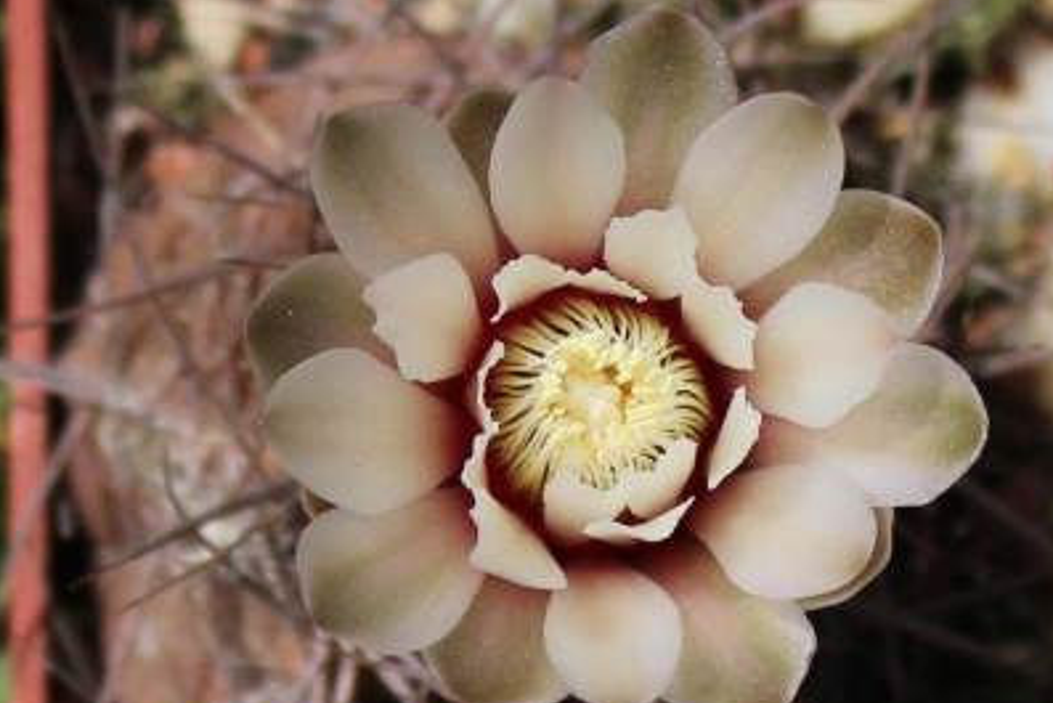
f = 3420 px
- the cactus flower located at 603,383 measured width: 3.9 cm
- the pale cream petal located at 895,431 measured width: 0.9 cm
- distance camera to the pale cream petal located at 895,431: 20.1 cm
- the flower center located at 590,393 width: 1.2 cm
